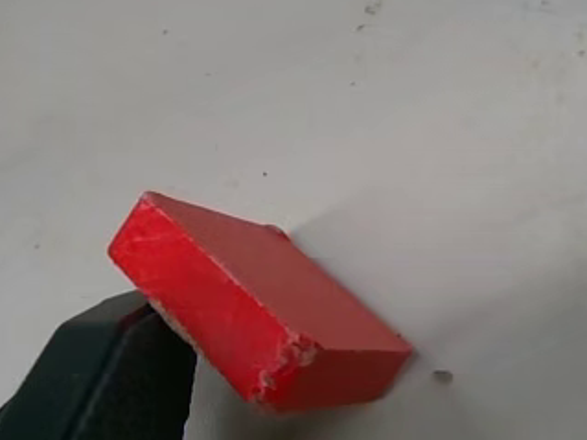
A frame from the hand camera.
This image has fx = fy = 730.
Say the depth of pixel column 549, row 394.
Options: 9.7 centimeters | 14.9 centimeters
9.7 centimeters
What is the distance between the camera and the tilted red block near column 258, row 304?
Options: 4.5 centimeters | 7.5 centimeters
7.5 centimeters
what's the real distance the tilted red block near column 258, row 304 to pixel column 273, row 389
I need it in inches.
0.3 inches
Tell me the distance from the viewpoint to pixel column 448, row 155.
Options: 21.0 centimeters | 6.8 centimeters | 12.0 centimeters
12.0 centimeters
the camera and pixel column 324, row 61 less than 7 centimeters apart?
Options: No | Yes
No
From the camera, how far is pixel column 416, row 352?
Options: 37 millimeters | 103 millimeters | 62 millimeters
103 millimeters
